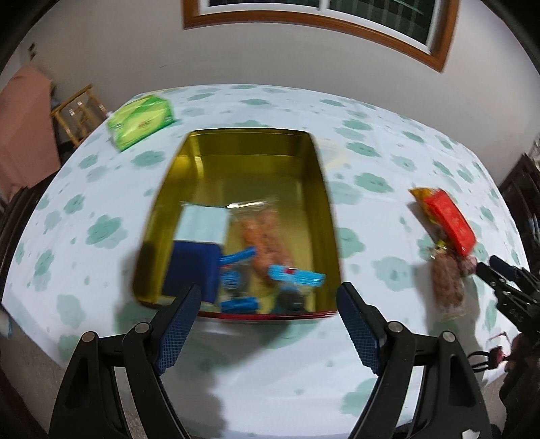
Measured from the camera, the green tissue pack at pixel (142, 120) is 31 cm away.
In terms of distance to the camera, between the gold tin at pixel (305, 216) and the cloud-print tablecloth at pixel (371, 182) the larger belongs to the cloud-print tablecloth.
The camera is separated from the pale blue packet at pixel (203, 221) by 21 cm.
